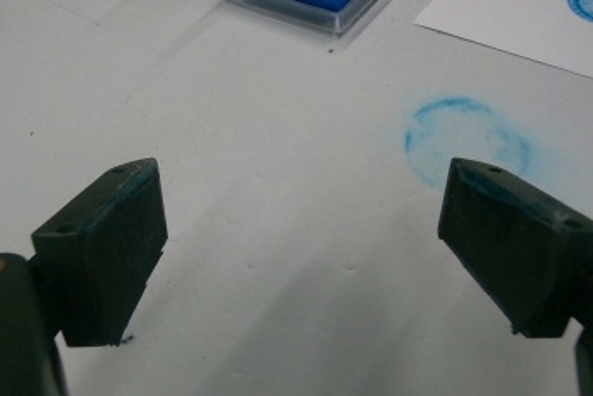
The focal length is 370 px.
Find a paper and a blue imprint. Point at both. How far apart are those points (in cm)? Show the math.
Paper: at (580, 36), depth ≈ 16.4 cm
Blue imprint: at (457, 130), depth ≈ 15.2 cm
Gap in the image plane ≈ 7.5 cm
Depth gap = 16.4 − 15.2 = 1.2 cm
Straight-line distance = √(gap in the image plane² + depth gap²) = √(7.5² + 1.2²) = 7.6 cm
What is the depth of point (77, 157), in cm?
18.4
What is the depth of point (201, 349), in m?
0.126
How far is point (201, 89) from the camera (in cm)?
19.3
